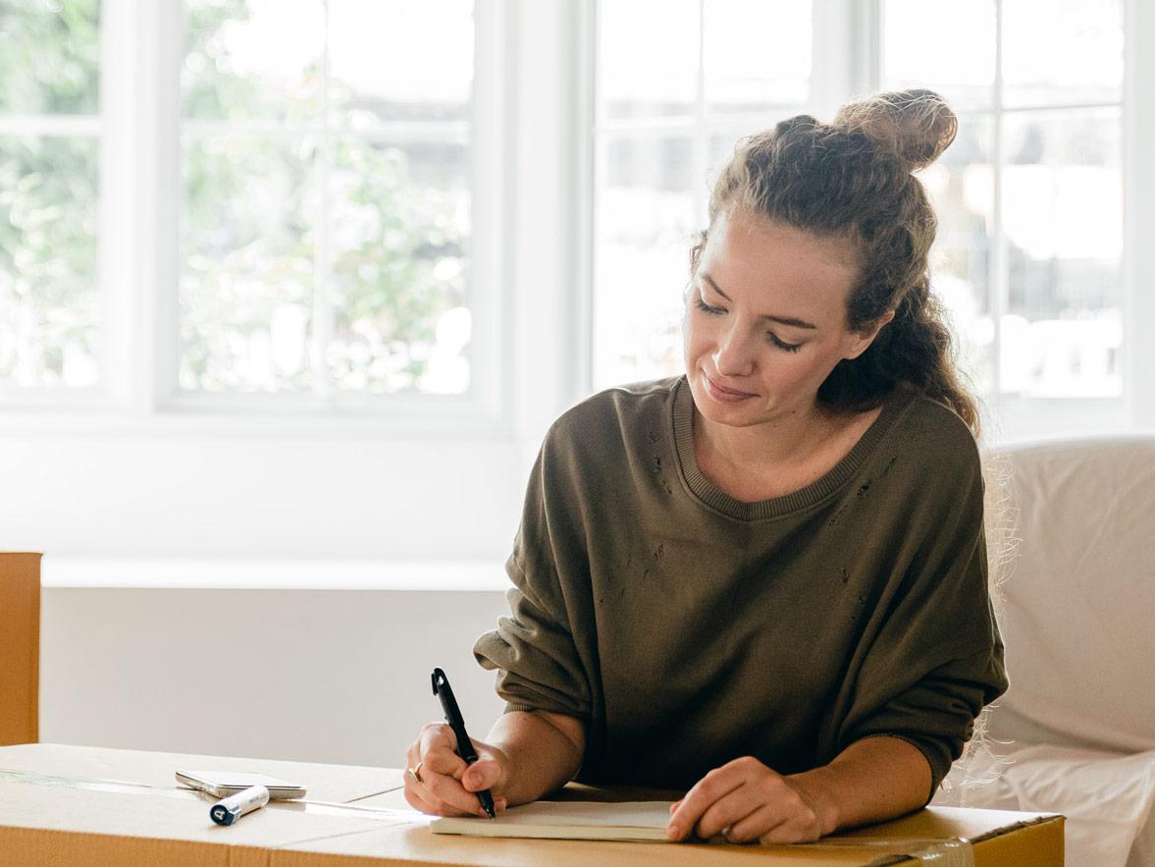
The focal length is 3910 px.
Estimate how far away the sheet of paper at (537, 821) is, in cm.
367.7
